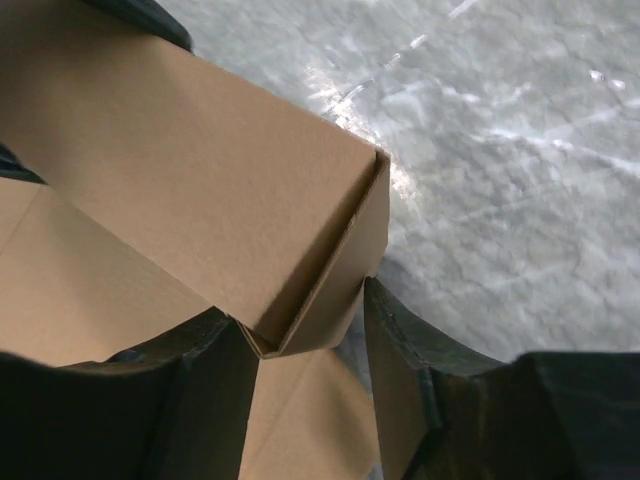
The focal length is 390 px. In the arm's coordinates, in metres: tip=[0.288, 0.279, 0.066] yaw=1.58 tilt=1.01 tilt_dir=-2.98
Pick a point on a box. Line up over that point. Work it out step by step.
Box: at (201, 170)
Where the gripper would land: (313, 286)
Offset right in the picture ≈ -0.007 m
Offset up in the picture ≈ 0.026 m
Picture right, in the arm's axes = (cos(yaw), sin(yaw)) = (cos(1.58), sin(1.58)) = (-0.009, 1.000)
Picture up, in the arm's axes = (-sin(yaw), cos(yaw)) = (-1.000, -0.009)
Move = offset right * picture right + offset up * picture up = -0.007 * (-0.009, 1.000) + 0.026 * (-1.000, -0.009) = (-0.026, -0.007) m
Target = tip + move = (0.288, 0.279) + (-0.026, -0.007) = (0.262, 0.272) m
Length of the move = sqrt((-0.026)^2 + (-0.007)^2) = 0.027 m
Already lined up (within 0.02 m)? 0.027 >= 0.02, so no
